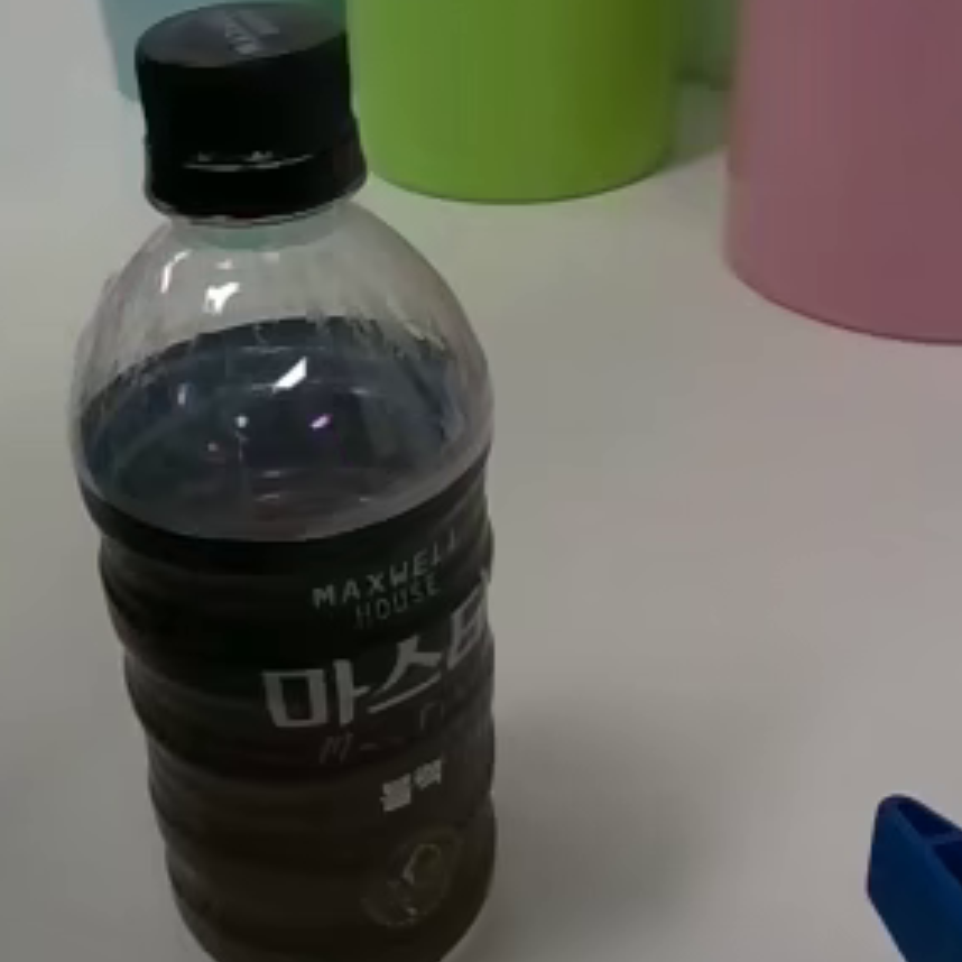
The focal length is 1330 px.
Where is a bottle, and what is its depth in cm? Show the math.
Location: (284, 455)
Endpoints: (86, 503), (483, 499)
Span in pixels = √((483 - 86)² + (503 - 499)²) = 397 px
Real span ≈ 6.2 cm
Distance = focal length · real span / span in pixels = 1330 · 6.2 / 397 = 20.8 cm
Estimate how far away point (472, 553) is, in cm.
21.9
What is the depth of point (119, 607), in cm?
21.7
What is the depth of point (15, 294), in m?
0.530
